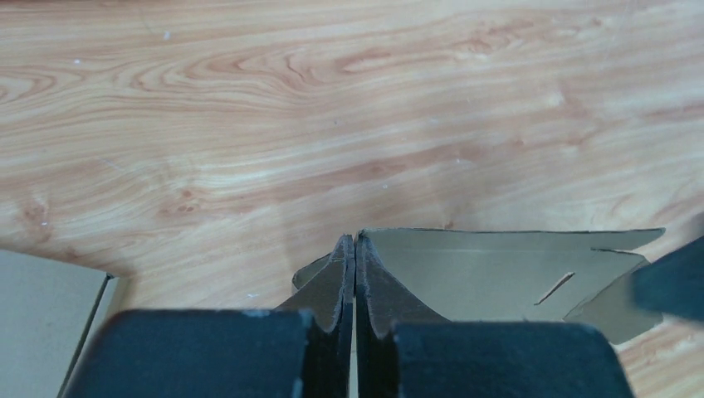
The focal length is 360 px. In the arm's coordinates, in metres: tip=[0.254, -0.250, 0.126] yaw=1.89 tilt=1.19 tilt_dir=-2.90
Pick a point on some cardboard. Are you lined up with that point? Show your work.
Cardboard: pixel (60, 296)
Going straight down, the gripper lands at: (325, 271)
Error right in the picture ≈ -0.152 m
Error up in the picture ≈ -0.021 m
Picture right, in the arm's axes = (cos(yaw), sin(yaw)) = (cos(1.89), sin(1.89)) = (-0.314, 0.949)
Picture up, in the arm's axes = (-sin(yaw), cos(yaw)) = (-0.949, -0.314)
Move = error right × picture right + error up × picture up = -0.152 × (-0.314, 0.949) + (-0.021) × (-0.949, -0.314) = (0.068, -0.138) m
Target = tip + move = (0.254, -0.250) + (0.068, -0.138) = (0.322, -0.388) m
Distance to move = √(0.068² + (-0.138)²) = 0.154 m
Lined up (within 0.02 m)? 0.154 ≥ 0.02, so no
